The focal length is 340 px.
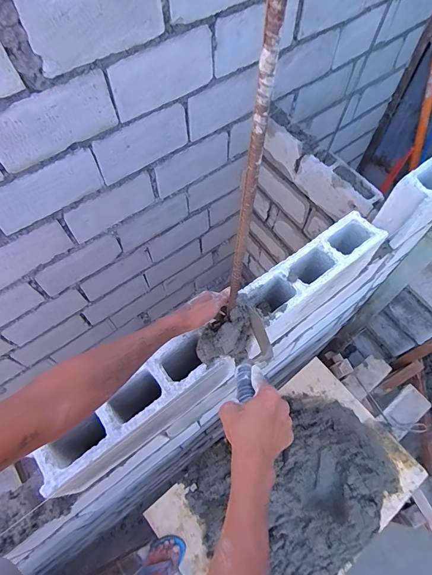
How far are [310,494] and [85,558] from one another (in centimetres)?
155.5

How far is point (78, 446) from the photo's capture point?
63.5 centimetres

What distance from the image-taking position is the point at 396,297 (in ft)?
4.841

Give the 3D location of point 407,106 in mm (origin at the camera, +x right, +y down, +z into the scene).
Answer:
(1316, -1247, 2367)

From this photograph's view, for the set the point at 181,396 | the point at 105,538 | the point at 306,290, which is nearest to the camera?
the point at 181,396

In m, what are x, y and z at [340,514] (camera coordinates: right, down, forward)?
(0.370, 0.673, 1.020)

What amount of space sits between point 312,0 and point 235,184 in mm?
822

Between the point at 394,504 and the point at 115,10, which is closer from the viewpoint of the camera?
the point at 115,10

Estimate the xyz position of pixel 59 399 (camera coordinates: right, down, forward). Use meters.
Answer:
(-0.182, 0.130, 0.400)

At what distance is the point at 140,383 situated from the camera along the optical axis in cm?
67.0

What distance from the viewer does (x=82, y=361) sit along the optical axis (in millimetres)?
443

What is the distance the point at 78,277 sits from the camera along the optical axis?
1684 mm

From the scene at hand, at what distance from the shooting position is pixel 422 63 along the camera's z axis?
213.9cm

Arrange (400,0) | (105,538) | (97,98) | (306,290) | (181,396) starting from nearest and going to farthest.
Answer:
1. (181,396)
2. (306,290)
3. (97,98)
4. (400,0)
5. (105,538)

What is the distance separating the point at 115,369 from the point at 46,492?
259mm

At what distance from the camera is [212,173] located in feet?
5.662

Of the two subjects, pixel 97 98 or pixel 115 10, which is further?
pixel 97 98

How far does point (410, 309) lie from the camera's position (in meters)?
1.459

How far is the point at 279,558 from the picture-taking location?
3.346 ft

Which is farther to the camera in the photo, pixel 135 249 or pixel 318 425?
pixel 135 249

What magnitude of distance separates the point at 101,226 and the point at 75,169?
0.331 m

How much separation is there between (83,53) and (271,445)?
111.4 centimetres

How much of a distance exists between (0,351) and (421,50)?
9.641 ft
